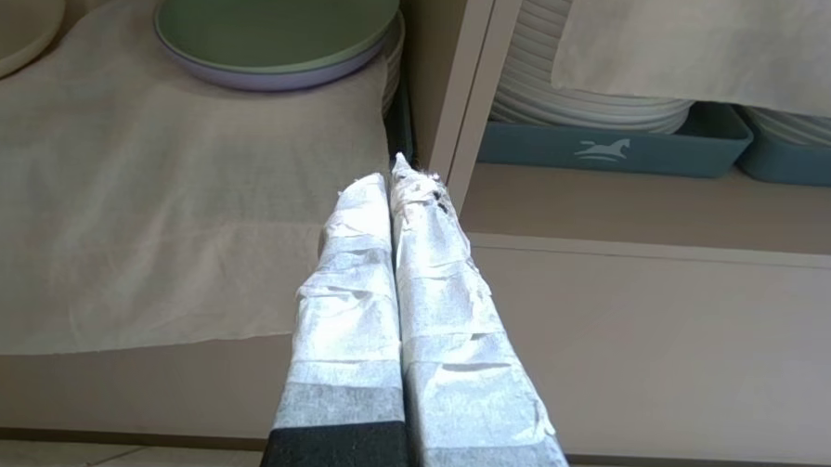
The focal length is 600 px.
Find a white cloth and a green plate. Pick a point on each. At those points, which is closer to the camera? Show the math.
White cloth: at (74, 208), depth ≈ 43.7 cm
Green plate: at (285, 8), depth ≈ 48.4 cm
Comparison: 43.7 < 48.4
Closer: white cloth
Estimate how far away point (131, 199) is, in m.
0.436
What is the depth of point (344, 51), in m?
0.420
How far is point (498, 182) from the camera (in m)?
0.492
